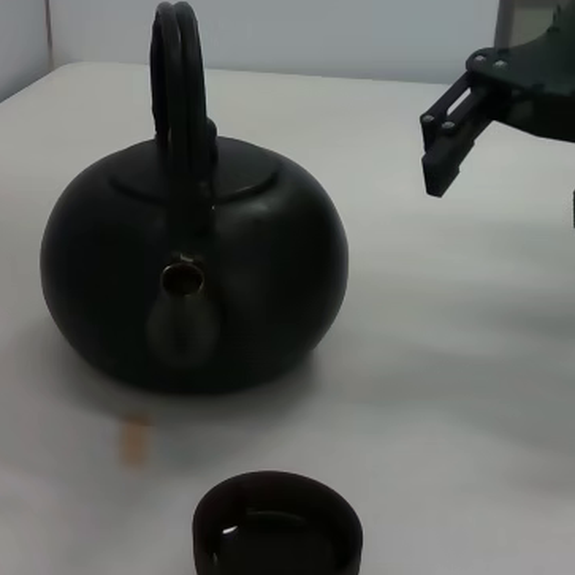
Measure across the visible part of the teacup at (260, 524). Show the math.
Actual span ≈ 5.1 cm
Edge pixels: (192, 524), (360, 524)
Span in pixels = 360 − 192 = 168 px
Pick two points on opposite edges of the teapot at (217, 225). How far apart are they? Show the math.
Actual span ≈ 12.0 cm
Edge pixels: (97, 163), (344, 292)
Span in pixels = √((344 − 97)² + (292 − 163)²) = 279 px
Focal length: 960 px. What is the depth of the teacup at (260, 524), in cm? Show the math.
Depth = focal length × actual span / span in pixels = 960 × 5.1 / 168 = 29.1 cm
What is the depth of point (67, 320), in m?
0.41
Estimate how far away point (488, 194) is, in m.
0.60
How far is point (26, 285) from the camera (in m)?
0.51
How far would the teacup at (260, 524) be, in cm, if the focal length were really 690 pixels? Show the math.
Depth = focal length × actual span / span in pixels = 690 × 5.1 / 168 = 20.9 cm
